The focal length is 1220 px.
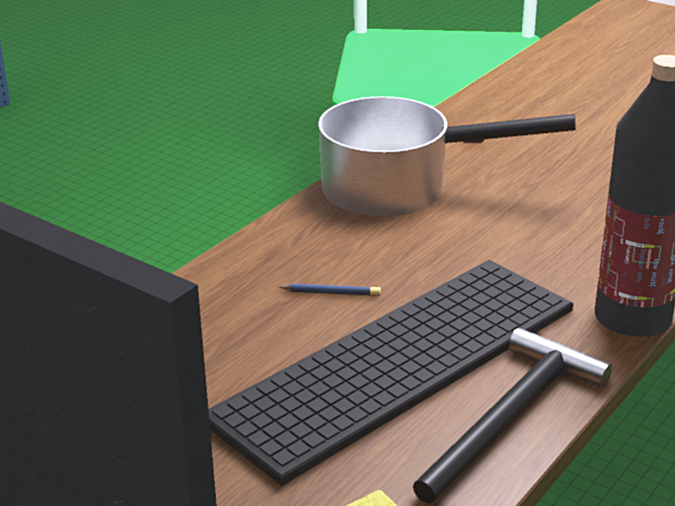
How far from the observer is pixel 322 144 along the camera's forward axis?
1.596 metres

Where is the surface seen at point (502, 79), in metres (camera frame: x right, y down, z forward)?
(0.267, -0.280, 1.966)

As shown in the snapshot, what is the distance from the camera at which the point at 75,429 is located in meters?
0.699

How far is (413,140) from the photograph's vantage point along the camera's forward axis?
5.571ft

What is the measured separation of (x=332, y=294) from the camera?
1433 millimetres

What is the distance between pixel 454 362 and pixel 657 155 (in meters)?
0.300

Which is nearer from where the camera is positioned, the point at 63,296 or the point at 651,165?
the point at 63,296

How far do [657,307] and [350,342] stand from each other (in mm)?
341

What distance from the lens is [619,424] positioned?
2291 millimetres

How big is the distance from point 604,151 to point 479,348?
55.2 centimetres

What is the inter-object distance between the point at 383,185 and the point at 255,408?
17.35 inches

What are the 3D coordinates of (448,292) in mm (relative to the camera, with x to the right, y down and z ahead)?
(128, 46, 1403)

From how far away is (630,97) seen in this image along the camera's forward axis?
6.236 feet

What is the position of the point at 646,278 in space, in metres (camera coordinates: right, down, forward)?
(0.334, 0.028, 1.312)

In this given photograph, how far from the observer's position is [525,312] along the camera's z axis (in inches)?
53.78

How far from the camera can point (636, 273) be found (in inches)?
51.65

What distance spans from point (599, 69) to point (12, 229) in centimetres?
150.1

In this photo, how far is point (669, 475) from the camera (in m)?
2.168

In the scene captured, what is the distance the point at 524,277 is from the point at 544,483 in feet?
1.145
